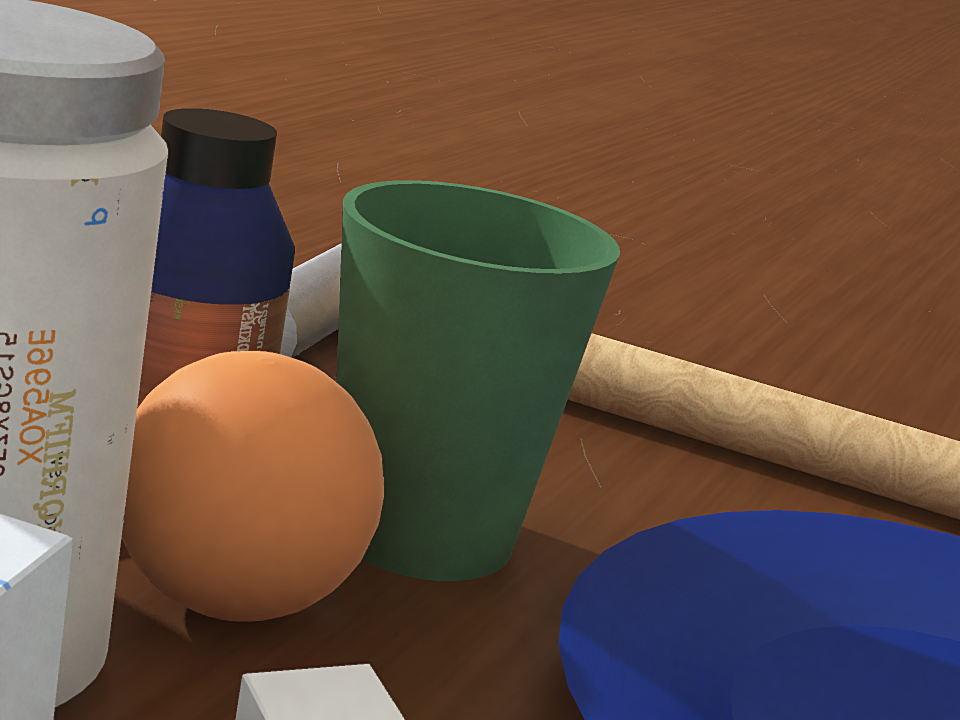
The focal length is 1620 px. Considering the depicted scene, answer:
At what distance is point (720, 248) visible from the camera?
0.801 metres

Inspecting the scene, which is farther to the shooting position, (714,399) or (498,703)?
(714,399)

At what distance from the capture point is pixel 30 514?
0.315m

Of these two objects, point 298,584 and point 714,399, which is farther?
point 714,399

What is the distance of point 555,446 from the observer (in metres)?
0.533

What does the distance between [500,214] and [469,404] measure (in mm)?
72

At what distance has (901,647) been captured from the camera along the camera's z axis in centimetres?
43.9

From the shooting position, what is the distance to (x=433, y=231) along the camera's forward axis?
0.456 m

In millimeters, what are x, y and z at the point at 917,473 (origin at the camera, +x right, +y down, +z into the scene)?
(142, 37, 527)

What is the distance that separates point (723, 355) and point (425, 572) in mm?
252

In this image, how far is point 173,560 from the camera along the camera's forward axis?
36.7 centimetres

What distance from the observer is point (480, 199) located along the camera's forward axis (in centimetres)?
45.7

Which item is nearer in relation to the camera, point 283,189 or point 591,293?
point 591,293

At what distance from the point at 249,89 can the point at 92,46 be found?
63.8cm

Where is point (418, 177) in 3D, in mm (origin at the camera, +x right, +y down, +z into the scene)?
(-31, -92, 820)

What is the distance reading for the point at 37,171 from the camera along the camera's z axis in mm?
290

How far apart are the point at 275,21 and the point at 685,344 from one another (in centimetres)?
59.0

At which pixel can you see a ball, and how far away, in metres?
(251, 486), 0.361 metres
